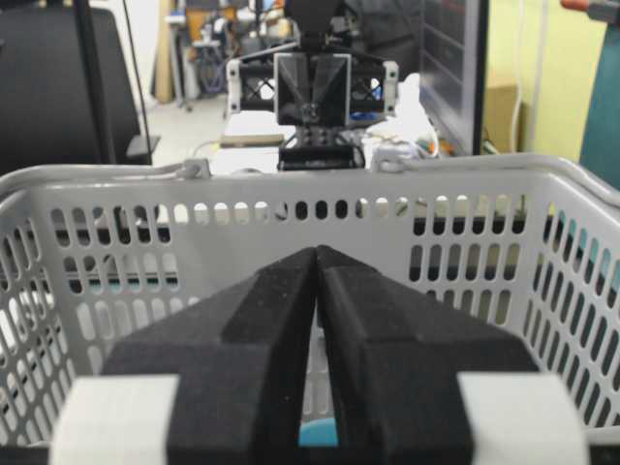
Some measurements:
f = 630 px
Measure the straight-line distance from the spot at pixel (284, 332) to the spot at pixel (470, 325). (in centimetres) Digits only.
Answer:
2.7
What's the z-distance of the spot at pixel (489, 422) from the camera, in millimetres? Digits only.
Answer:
72
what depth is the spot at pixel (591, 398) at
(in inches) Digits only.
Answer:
13.1
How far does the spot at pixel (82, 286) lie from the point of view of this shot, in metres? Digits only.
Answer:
0.414
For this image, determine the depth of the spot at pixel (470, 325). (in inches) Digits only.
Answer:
3.5
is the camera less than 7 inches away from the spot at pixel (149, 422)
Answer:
Yes.
